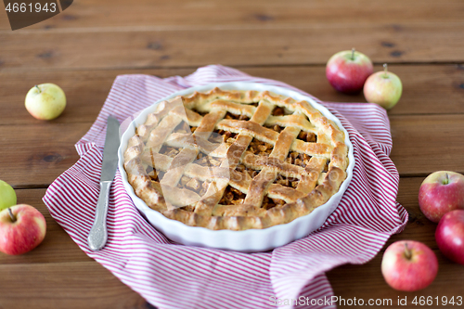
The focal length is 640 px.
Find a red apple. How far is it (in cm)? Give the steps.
Location: (408, 265)
Edge pixels: (381, 263), (437, 267)
Apparent size = √((437 - 381)² + (267 - 263)²) = 56 px
Physical size ≈ 5.9 cm
Distance from the camera = focal length × physical size / apparent size = 640 × 5.9 / 56 = 67.4 cm
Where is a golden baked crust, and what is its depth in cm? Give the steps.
Location: (236, 159)
Edge pixels: (124, 160), (347, 157)
Apparent size = √((347 - 124)² + (160 - 157)²) = 223 px
Physical size ≈ 27.8 cm
Distance from the camera = focal length × physical size / apparent size = 640 × 27.8 / 223 = 79.8 cm
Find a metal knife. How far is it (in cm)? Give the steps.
Location: (105, 185)
Edge pixels: (96, 250), (115, 118)
Apparent size = √((115 - 96)² + (250 - 118)²) = 133 px
Physical size ≈ 16.9 cm
Distance from the camera = focal length × physical size / apparent size = 640 × 16.9 / 133 = 81.3 cm
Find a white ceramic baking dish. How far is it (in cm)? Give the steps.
Location: (237, 236)
Edge pixels: (123, 184), (341, 197)
Apparent size = √((341 - 123)² + (197 - 184)²) = 218 px
Physical size ≈ 24.6 cm
Distance from the camera = focal length × physical size / apparent size = 640 × 24.6 / 218 = 72.2 cm
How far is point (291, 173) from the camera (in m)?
0.776
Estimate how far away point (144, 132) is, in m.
0.829
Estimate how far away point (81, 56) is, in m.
1.082
